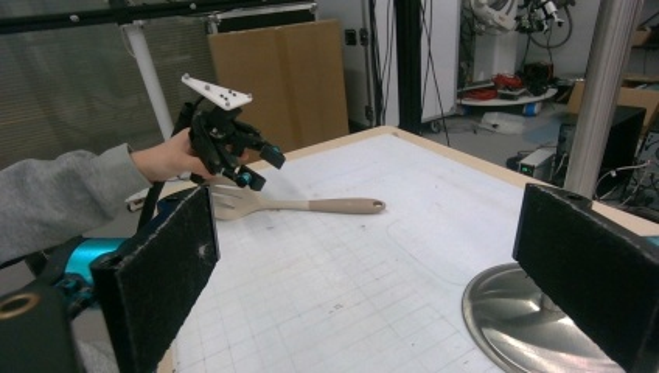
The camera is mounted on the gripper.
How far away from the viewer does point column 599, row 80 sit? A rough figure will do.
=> 21 cm
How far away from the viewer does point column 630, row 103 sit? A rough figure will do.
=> 209 cm
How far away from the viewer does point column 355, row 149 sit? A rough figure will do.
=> 73 cm
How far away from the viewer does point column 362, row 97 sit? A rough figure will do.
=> 247 cm
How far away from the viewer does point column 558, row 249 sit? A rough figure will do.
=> 8 cm
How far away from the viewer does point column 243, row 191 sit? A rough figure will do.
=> 61 cm
